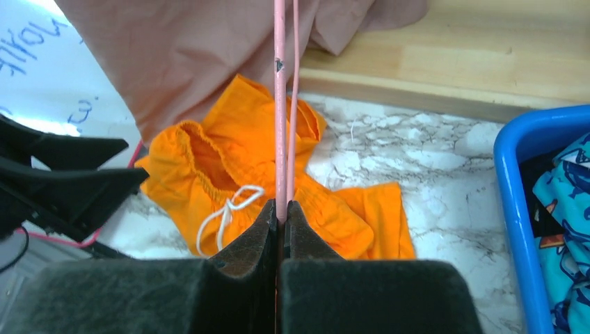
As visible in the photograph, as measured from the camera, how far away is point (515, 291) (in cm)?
35.6

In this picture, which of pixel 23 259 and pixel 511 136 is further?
pixel 23 259

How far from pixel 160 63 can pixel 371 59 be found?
30.4cm

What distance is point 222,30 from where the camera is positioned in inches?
14.88

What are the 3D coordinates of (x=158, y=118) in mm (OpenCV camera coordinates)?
(-223, -81, 483)

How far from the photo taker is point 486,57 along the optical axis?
1.369ft

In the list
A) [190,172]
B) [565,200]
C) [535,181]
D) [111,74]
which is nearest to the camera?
[565,200]

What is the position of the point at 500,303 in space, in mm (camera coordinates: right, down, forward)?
(245, 161, 358)

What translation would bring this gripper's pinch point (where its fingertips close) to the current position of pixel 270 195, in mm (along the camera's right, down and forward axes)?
(-31, 18, 267)

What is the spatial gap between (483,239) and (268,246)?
1.253 feet

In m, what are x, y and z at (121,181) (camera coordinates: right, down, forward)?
(-0.171, 0.013, 0.293)

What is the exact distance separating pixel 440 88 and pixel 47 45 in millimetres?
570

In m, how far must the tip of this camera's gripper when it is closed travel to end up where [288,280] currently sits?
0.116

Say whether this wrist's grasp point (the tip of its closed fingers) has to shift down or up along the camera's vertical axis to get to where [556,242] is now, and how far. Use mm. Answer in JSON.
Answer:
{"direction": "down", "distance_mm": 48}

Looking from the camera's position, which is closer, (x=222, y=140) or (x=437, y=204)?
(x=437, y=204)

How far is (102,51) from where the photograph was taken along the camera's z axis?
31.5 centimetres

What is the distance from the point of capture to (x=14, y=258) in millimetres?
599

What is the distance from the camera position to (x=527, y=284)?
0.253 m

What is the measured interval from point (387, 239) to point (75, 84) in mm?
528

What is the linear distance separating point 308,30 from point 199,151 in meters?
0.229

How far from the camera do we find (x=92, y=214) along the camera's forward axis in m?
0.283

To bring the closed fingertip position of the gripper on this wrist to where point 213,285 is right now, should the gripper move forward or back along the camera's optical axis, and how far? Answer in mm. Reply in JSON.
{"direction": "back", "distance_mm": 110}

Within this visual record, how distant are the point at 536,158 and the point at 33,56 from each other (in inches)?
26.93

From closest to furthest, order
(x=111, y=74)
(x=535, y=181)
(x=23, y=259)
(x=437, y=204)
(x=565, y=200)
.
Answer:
1. (x=565, y=200)
2. (x=535, y=181)
3. (x=111, y=74)
4. (x=437, y=204)
5. (x=23, y=259)

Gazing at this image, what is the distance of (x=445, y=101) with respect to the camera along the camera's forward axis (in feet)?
1.287

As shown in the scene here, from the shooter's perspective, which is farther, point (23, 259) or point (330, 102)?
point (23, 259)

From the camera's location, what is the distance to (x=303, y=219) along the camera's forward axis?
115 millimetres
